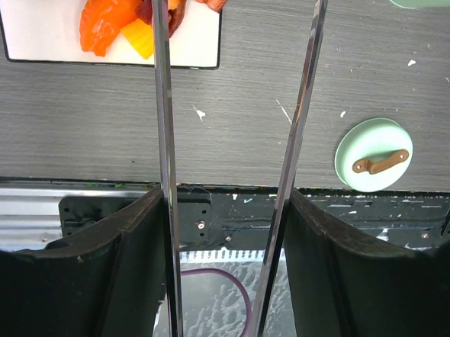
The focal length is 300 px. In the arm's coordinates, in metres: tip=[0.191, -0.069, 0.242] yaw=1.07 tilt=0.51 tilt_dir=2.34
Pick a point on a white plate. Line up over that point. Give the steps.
White plate: at (39, 20)
Where the gripper would land: (195, 95)
Gap right in the image ≈ -0.150 m
Gap up in the image ≈ 0.080 m
Image right, in the arm's axes = (cos(yaw), sin(yaw)) = (cos(1.07), sin(1.07)) = (0.480, 0.877)
Image up, in the arm's axes = (-sin(yaw), cos(yaw)) = (-0.877, 0.480)
Move = gap right × image right + gap up × image up = -0.150 × (0.480, 0.877) + 0.080 × (-0.877, 0.480) = (-0.142, -0.093) m
Goal = tip + move = (0.191, -0.069) + (-0.142, -0.093) = (0.049, -0.162) m
Distance to move = √((-0.142)² + (-0.093)²) = 0.170 m
Already lined up (within 0.02 m)? 0.170 ≥ 0.02, so no
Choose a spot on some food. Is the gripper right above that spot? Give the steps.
Food: at (110, 8)
Where the gripper would land: (195, 95)
Gap right in the image ≈ -0.079 m
Gap up in the image ≈ 0.091 m
Image right, in the arm's axes = (cos(yaw), sin(yaw)) = (cos(1.07), sin(1.07)) = (0.480, 0.877)
Image up, in the arm's axes = (-sin(yaw), cos(yaw)) = (-0.877, 0.480)
Move = gap right × image right + gap up × image up = -0.079 × (0.480, 0.877) + 0.091 × (-0.877, 0.480) = (-0.118, -0.026) m
Goal = tip + move = (0.191, -0.069) + (-0.118, -0.026) = (0.073, -0.095) m
Distance to move = √((-0.118)² + (-0.026)²) = 0.121 m
Lined up (within 0.02 m)? 0.121 ≥ 0.02, so no
